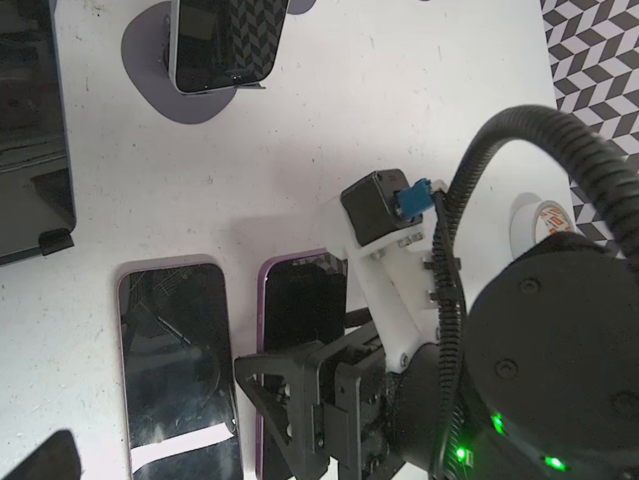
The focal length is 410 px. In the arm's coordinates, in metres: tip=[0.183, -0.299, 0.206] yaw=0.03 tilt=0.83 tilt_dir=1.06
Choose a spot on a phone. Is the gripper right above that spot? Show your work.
Phone: pixel (177, 364)
Spot straight below the gripper: (109, 366)
Error right in the picture ≈ 0.041 m
Error up in the picture ≈ 0.000 m
Picture right, in the arm's axes = (cos(yaw), sin(yaw)) = (cos(0.03), sin(0.03)) = (1.000, 0.030)
Picture up, in the arm's axes = (-sin(yaw), cos(yaw)) = (-0.030, 1.000)
Move = error right × picture right + error up × picture up = 0.041 × (1.000, 0.030) + 0.000 × (-0.030, 1.000) = (0.041, 0.001) m
New position = tip + move = (0.183, -0.299) + (0.041, 0.001) = (0.224, -0.298) m
Distance to move = √(0.041² + 0.001²) = 0.041 m
Lined up (within 0.02 m)? 0.041 ≥ 0.02, so no
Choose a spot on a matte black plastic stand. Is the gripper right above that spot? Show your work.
Matte black plastic stand: pixel (144, 39)
Spot straight below the gripper: (109, 366)
Error right in the picture ≈ 0.008 m
Error up in the picture ≈ 0.209 m
Picture right, in the arm's axes = (cos(yaw), sin(yaw)) = (cos(0.03), sin(0.03)) = (1.000, 0.030)
Picture up, in the arm's axes = (-sin(yaw), cos(yaw)) = (-0.030, 1.000)
Move = error right × picture right + error up × picture up = 0.008 × (1.000, 0.030) + 0.209 × (-0.030, 1.000) = (0.002, 0.209) m
New position = tip + move = (0.183, -0.299) + (0.002, 0.209) = (0.185, -0.090) m
Distance to move = √(0.002² + 0.209²) = 0.209 m
Lined up (within 0.02 m)? 0.209 ≥ 0.02, so no
